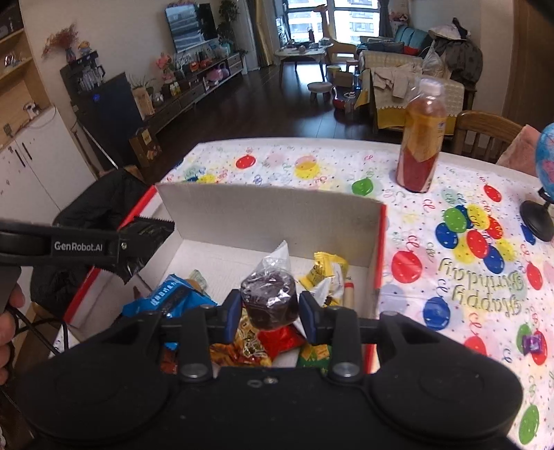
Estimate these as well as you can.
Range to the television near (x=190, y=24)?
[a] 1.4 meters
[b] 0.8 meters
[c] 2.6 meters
c
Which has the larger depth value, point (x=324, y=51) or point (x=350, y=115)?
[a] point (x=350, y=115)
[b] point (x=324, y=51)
b
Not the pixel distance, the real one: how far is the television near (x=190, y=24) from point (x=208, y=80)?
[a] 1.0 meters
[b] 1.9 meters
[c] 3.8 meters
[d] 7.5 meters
a
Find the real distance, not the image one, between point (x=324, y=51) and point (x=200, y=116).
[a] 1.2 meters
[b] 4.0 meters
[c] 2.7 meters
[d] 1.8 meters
d
